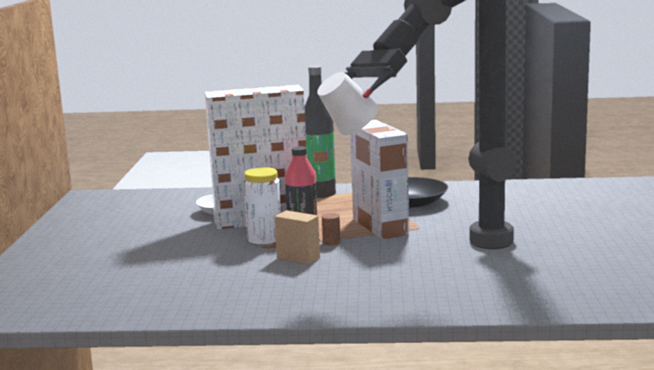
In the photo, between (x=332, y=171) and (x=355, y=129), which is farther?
(x=332, y=171)

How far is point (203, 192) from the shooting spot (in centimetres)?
230.7

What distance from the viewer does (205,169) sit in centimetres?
348.9

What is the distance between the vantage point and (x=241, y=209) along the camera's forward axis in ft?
6.64

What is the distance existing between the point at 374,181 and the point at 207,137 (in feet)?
12.97

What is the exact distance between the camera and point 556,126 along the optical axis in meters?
2.97

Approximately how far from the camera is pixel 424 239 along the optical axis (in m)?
1.92

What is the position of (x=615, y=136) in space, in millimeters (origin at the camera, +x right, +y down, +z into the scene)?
(1635, -277, 5423)

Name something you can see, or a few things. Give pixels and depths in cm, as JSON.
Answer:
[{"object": "bottle", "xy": [301, 183], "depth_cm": 193.8}, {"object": "box", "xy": [297, 237], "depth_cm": 180.7}]

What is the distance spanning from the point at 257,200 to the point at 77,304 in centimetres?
41.0

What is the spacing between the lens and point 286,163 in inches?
79.46

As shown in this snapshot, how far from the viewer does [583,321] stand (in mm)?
1520

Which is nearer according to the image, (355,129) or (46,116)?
(355,129)

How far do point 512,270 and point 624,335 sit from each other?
0.904ft

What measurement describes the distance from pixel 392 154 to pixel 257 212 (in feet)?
0.95

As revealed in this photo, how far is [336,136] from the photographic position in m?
5.67

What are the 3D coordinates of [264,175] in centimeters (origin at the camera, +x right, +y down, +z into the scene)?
(-12.2, -1.9, 187.8)

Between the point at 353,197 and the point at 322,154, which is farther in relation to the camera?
the point at 322,154
